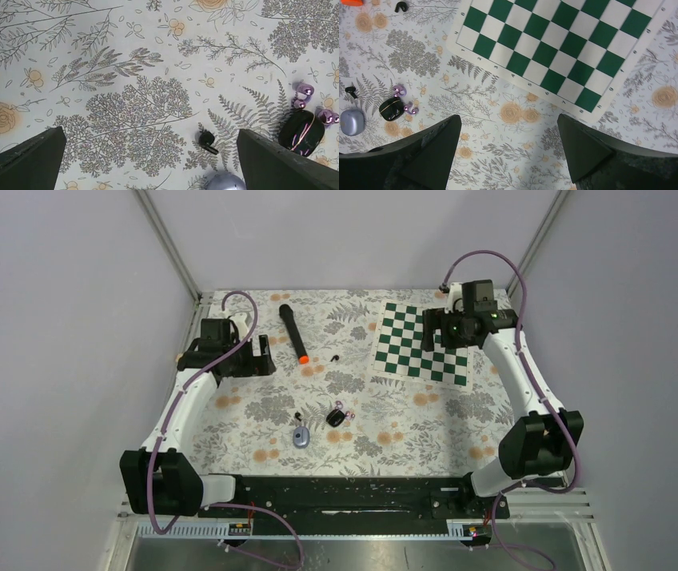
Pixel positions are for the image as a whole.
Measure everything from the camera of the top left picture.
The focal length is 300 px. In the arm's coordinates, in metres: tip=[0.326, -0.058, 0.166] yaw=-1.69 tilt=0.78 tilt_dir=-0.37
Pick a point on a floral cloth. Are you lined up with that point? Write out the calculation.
Floral cloth: pixel (64, 30)
Going straight down, the gripper lands at: (113, 96)
Error right in the picture ≈ -0.045 m
Error up in the picture ≈ 0.063 m
Picture right, in the arm's axes = (cos(yaw), sin(yaw)) = (cos(-1.69), sin(-1.69)) = (-0.119, -0.993)
Picture up, in the arm's axes = (-sin(yaw), cos(yaw)) = (0.993, -0.119)
Move = error right × picture right + error up × picture up = -0.045 × (-0.119, -0.993) + 0.063 × (0.993, -0.119) = (0.068, 0.037) m
New position = tip + move = (0.326, -0.058) + (0.068, 0.037) = (0.394, -0.021) m
Distance to move = √(0.068² + 0.037²) = 0.077 m
Lined up (within 0.02 m)? 0.077 ≥ 0.02, so no
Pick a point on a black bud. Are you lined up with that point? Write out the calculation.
Black bud: pixel (207, 141)
Going straight down, the gripper lands at: (113, 96)
Error right in the picture ≈ 0.097 m
Error up in the picture ≈ -0.050 m
Picture right, in the arm's axes = (cos(yaw), sin(yaw)) = (cos(-1.69), sin(-1.69)) = (-0.119, -0.993)
Picture up, in the arm's axes = (-sin(yaw), cos(yaw)) = (0.993, -0.119)
Move = error right × picture right + error up × picture up = 0.097 × (-0.119, -0.993) + (-0.050) × (0.993, -0.119) = (-0.061, -0.090) m
New position = tip + move = (0.326, -0.058) + (-0.061, -0.090) = (0.265, -0.148) m
Distance to move = √((-0.061)² + (-0.090)²) = 0.109 m
Lined up (within 0.02 m)? 0.109 ≥ 0.02, so no
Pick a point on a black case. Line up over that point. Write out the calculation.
Black case: pixel (301, 132)
Going straight down, the gripper lands at: (113, 96)
Error right in the picture ≈ 0.203 m
Error up in the picture ≈ -0.043 m
Picture right, in the arm's axes = (cos(yaw), sin(yaw)) = (cos(-1.69), sin(-1.69)) = (-0.119, -0.993)
Picture up, in the arm's axes = (-sin(yaw), cos(yaw)) = (0.993, -0.119)
Move = error right × picture right + error up × picture up = 0.203 × (-0.119, -0.993) + (-0.043) × (0.993, -0.119) = (-0.067, -0.196) m
New position = tip + move = (0.326, -0.058) + (-0.067, -0.196) = (0.259, -0.254) m
Distance to move = √((-0.067)² + (-0.196)²) = 0.207 m
Lined up to begin with (within 0.02 m)? 0.207 ≥ 0.02, so no
